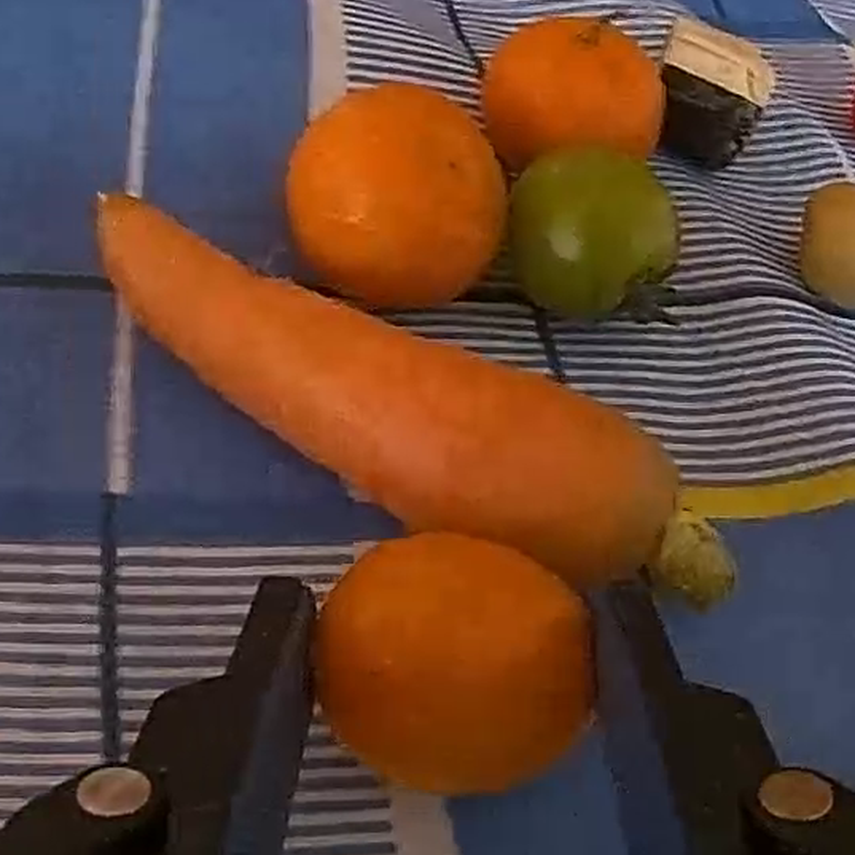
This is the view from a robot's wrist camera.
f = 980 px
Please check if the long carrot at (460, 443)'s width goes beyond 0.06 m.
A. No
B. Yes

A. No

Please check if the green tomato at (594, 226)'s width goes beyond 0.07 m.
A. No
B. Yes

A. No

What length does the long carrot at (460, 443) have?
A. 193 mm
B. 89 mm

B. 89 mm

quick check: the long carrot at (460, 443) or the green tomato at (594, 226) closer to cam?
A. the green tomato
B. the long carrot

B. the long carrot

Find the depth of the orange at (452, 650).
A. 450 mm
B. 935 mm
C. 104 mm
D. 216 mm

C. 104 mm

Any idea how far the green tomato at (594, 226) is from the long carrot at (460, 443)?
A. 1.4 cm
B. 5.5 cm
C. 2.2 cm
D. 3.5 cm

B. 5.5 cm

